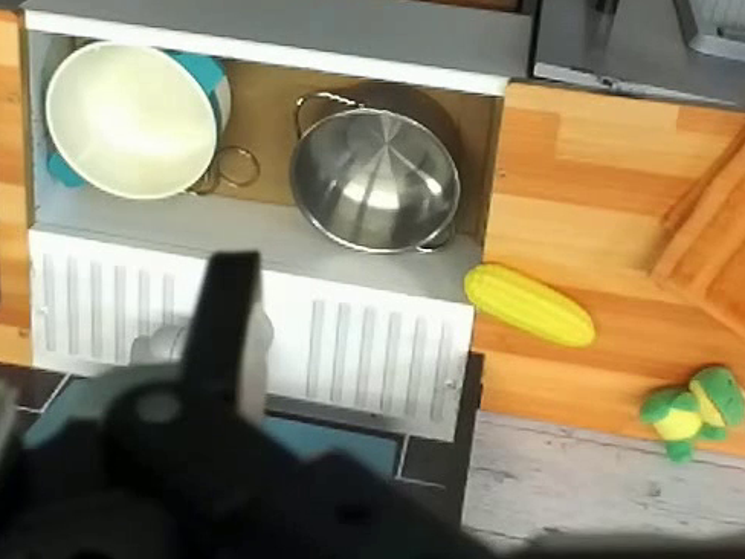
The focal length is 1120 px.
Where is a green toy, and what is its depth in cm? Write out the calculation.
Pixel: (692, 410)
Opposite edges: (656, 434), (739, 385)
Apparent size = sqrt((739 - 656)**2 + (434 - 385)**2) = 96 px
Real size ~ 6.3 cm
Distance from the camera = focal length * real size / apparent size = 1120 * 6.3 / 96 = 73.5 cm
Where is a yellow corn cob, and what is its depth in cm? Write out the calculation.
Pixel: (509, 295)
Opposite edges: (466, 275), (594, 336)
Apparent size = sqrt((594 - 466)**2 + (336 - 275)**2) = 142 px
Real size ~ 9.2 cm
Distance from the camera = focal length * real size / apparent size = 1120 * 9.2 / 142 = 72.6 cm
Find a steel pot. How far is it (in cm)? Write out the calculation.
Pixel: (373, 170)
Opposite edges: (290, 168), (457, 168)
Apparent size = 457 - 290 = 167 px
Real size ~ 11.8 cm
Distance from the camera = focal length * real size / apparent size = 1120 * 11.8 / 167 = 79.1 cm
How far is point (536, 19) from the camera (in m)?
0.80
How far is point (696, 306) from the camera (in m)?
0.71
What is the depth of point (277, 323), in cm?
80.4
